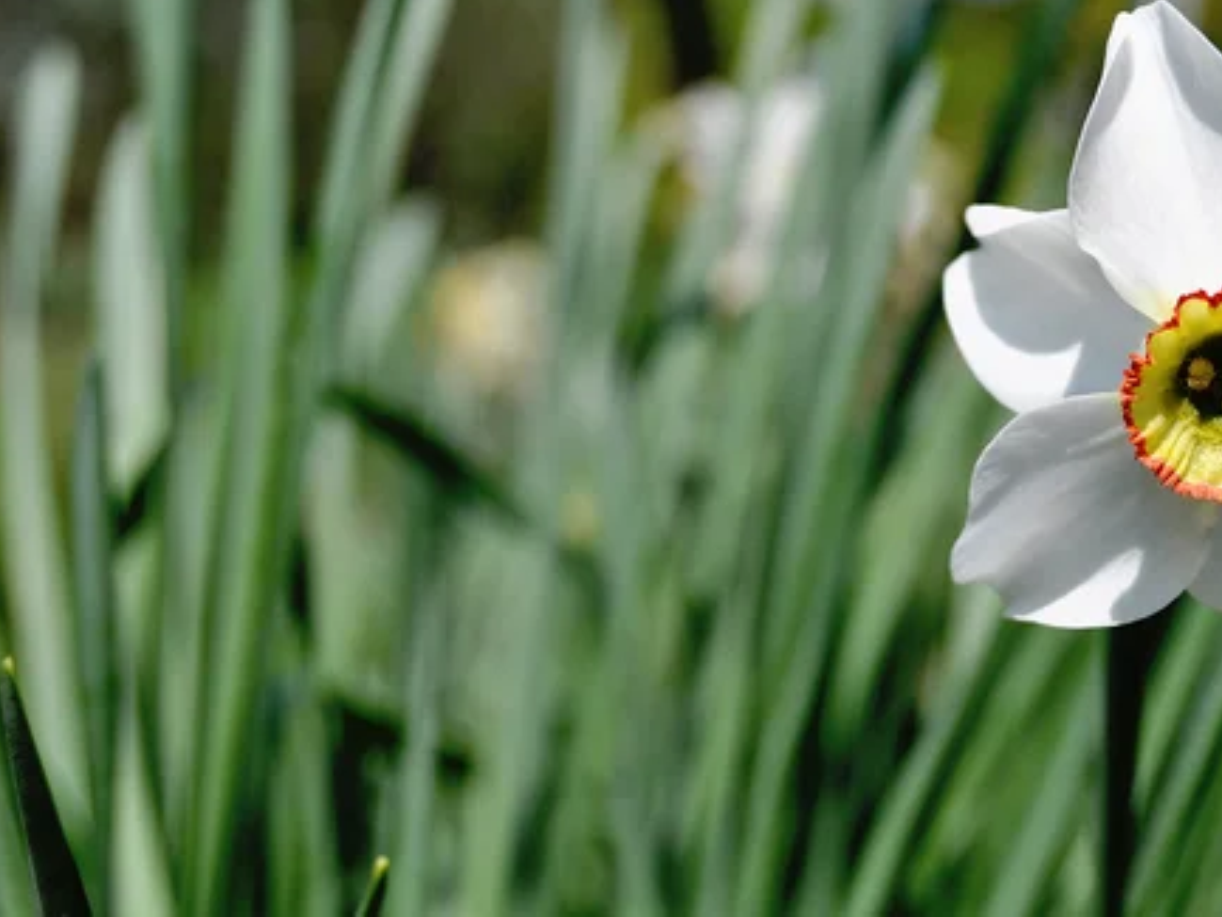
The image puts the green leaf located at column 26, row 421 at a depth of 16.8 inches.
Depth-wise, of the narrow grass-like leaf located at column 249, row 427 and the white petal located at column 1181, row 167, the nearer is the white petal.
